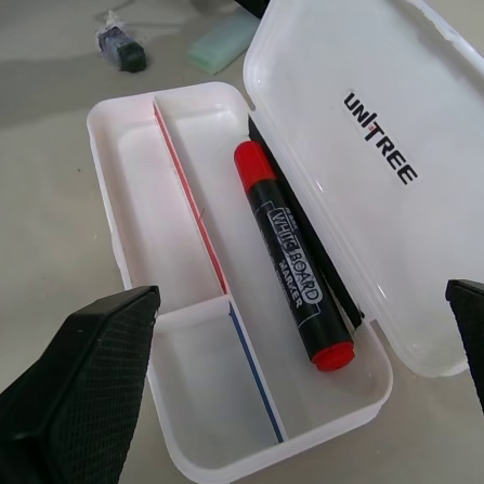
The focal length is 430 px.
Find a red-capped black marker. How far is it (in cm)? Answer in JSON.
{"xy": [328, 343], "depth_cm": 14.9}
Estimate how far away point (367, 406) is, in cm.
13.9
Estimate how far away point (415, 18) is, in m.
0.14
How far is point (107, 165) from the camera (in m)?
0.20
